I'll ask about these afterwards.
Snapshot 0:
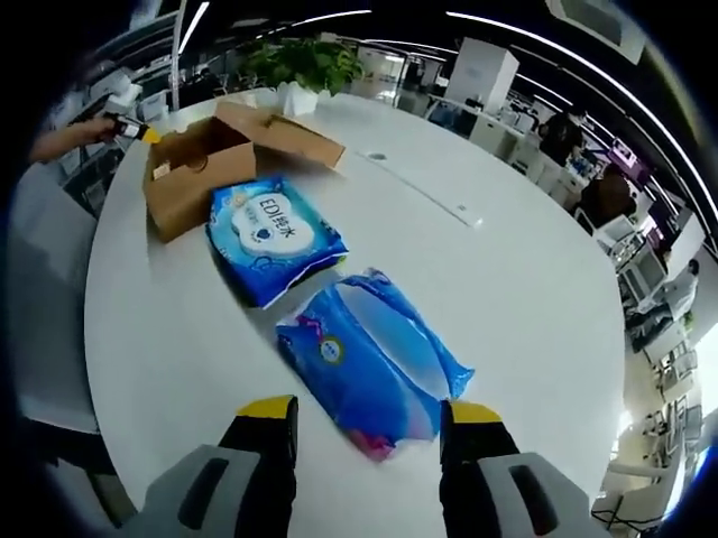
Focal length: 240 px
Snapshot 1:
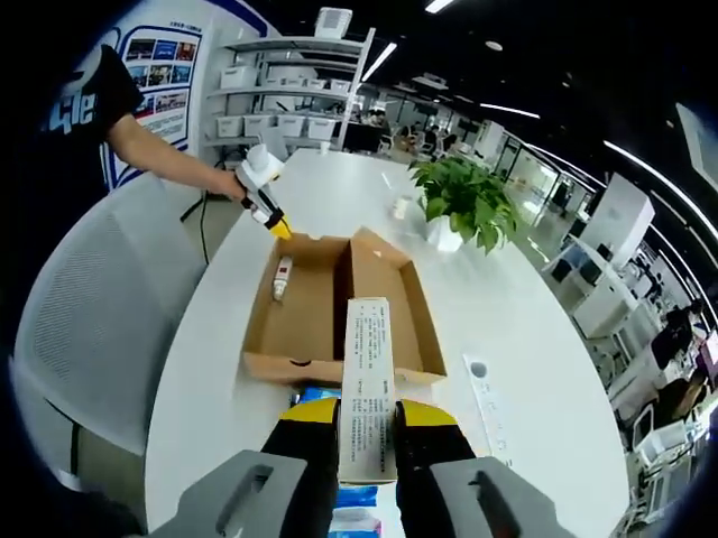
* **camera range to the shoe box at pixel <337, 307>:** 46.7 centimetres
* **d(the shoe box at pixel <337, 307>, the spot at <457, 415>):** 30.7 centimetres
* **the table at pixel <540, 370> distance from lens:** 47.4 centimetres
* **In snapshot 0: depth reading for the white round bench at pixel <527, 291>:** 28.9 centimetres
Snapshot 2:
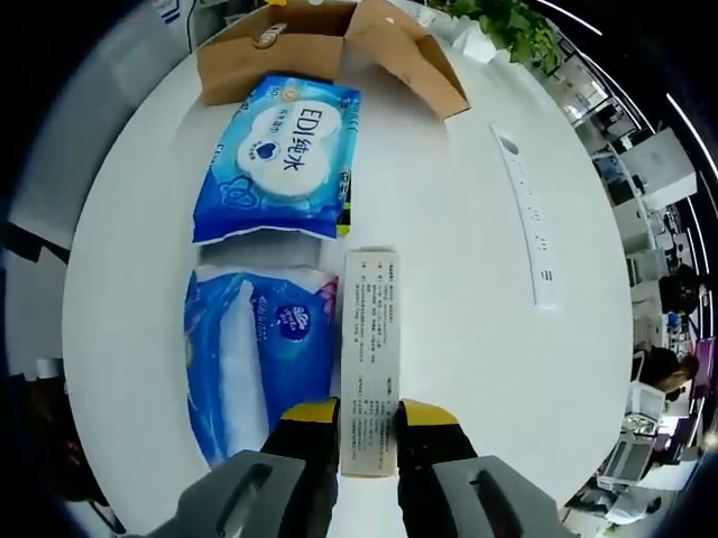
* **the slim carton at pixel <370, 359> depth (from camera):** 11.1 centimetres
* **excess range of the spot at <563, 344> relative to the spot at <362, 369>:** 12.4 centimetres
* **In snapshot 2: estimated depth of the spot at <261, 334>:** 9.3 centimetres
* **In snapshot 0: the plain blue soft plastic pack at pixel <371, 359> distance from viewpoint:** 13.3 centimetres
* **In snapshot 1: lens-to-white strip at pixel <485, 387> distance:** 41.0 centimetres
